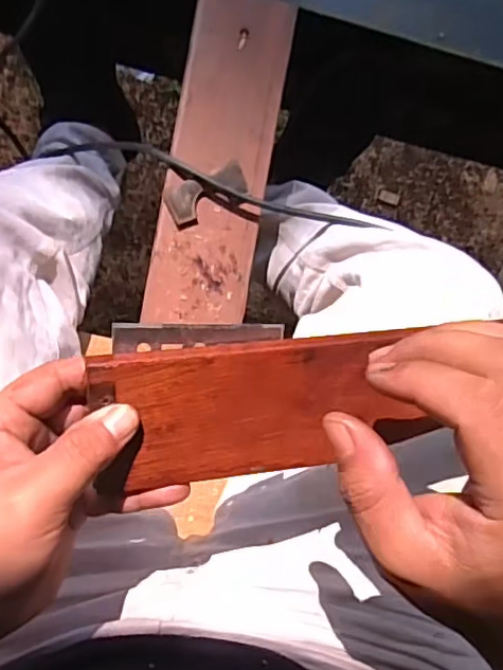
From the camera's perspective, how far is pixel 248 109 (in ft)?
1.956

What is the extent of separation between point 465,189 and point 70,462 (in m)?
1.663

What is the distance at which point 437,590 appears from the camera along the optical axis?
0.732 ft

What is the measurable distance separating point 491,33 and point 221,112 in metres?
0.285

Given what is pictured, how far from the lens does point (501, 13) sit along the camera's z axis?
664mm

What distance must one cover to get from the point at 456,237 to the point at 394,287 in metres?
1.315

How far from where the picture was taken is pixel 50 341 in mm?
456

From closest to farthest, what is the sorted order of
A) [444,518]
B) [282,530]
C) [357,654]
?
[444,518]
[357,654]
[282,530]

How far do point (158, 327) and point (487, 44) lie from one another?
0.536 m

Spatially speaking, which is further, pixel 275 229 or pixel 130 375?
pixel 275 229

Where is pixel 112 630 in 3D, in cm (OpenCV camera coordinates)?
(-7.6, 16.1, 33.0)

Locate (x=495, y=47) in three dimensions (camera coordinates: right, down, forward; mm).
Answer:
(236, -279, 661)

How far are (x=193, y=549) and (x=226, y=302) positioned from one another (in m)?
0.245

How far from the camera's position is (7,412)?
0.270 metres

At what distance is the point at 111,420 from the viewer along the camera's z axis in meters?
0.272

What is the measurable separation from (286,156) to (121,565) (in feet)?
1.927

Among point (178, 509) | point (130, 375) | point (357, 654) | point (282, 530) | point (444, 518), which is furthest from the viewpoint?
point (178, 509)

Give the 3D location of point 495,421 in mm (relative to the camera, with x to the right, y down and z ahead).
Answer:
(77, 28, 205)

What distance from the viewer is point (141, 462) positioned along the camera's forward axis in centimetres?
29.1

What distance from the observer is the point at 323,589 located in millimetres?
373

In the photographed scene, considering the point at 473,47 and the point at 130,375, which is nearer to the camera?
the point at 130,375

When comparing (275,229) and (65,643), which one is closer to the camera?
(65,643)

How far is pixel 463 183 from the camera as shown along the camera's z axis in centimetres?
173.5
